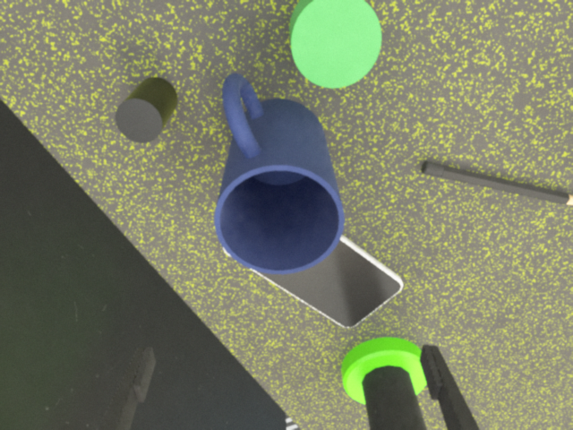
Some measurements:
Guess how far the phone at column 342, row 284 is from the lens.

39.8 centimetres

Tell me the distance from the viewpoint to the cylinder at column 334, row 40.

25.1 centimetres

Estimate depth: the mug at column 276, row 202.

32.4 centimetres

